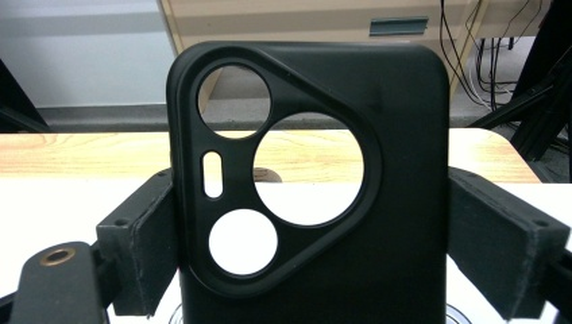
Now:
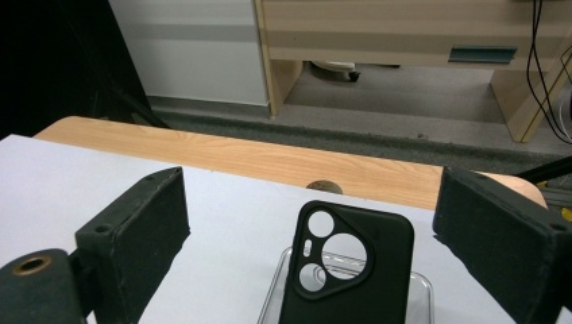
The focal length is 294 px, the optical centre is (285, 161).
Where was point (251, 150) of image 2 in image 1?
[152, 144]
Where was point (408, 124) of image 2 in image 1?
hidden
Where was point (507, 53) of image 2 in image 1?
[421, 23]
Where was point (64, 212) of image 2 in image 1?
out of view
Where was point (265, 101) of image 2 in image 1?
hidden
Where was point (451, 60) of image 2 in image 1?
[371, 34]
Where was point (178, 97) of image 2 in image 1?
[82, 106]
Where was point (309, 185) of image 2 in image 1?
hidden
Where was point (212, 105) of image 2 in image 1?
[126, 111]
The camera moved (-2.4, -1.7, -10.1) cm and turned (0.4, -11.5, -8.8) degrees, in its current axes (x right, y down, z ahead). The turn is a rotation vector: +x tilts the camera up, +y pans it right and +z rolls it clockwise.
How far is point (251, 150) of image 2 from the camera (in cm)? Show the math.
Same point in image 1: (152, 144)
Lens distortion: small
With the camera's turn undone = (152, 144) rotated by (-0.4, 11.5, 8.8) degrees = (221, 133)
Parallax in x = 221 - 251 = -30 px
Pixels from centre = 221 - 285 = -64 px
Depth = (focal length * move right - pixels from centre * move ahead) / parallax = (294 * (-2.4) - (-64) * (-10.1)) / (-30) = (-705.6 - 646.4) / (-30) = -1352 / (-30) = 45.1 cm
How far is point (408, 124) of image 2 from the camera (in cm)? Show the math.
Same point in image 1: hidden, so can't triangulate
Depth by eye ≈ 148.3 cm
